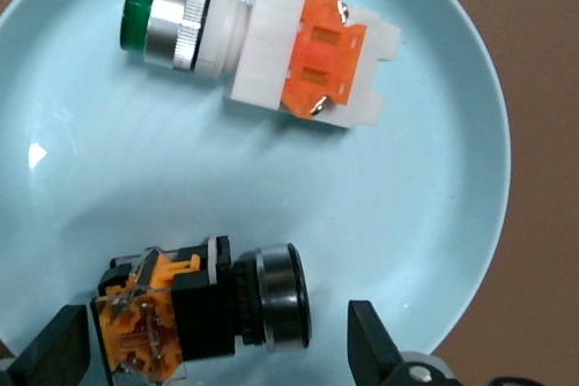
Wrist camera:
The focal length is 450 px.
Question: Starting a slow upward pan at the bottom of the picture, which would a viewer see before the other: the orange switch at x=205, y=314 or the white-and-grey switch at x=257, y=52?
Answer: the orange switch

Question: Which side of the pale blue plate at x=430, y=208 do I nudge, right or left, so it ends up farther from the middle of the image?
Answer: left

